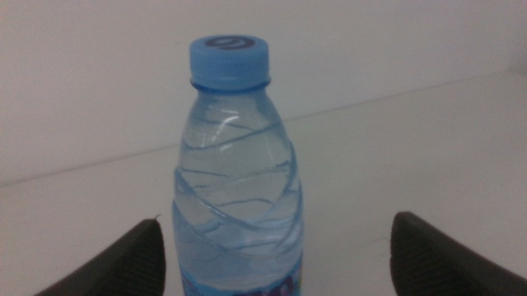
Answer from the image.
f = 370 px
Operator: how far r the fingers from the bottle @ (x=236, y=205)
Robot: Approx. 0.204m.
